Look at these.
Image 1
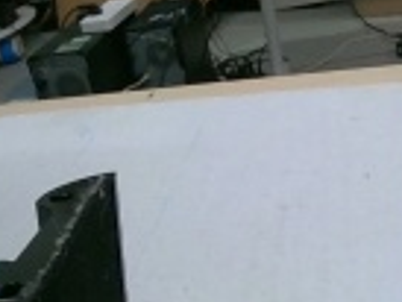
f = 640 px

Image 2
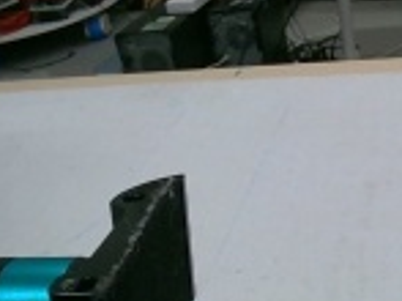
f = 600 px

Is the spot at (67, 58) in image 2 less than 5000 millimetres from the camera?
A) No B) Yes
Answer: B
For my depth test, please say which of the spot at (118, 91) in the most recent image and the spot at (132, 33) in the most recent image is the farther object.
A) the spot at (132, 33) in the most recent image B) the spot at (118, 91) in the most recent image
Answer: A
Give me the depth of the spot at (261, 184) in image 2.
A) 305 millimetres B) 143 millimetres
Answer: A
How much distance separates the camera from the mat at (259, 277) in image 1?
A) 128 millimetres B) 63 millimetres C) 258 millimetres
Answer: C
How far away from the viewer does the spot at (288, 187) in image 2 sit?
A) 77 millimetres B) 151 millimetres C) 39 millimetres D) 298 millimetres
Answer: D
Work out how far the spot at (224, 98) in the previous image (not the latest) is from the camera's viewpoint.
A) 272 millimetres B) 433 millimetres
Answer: B
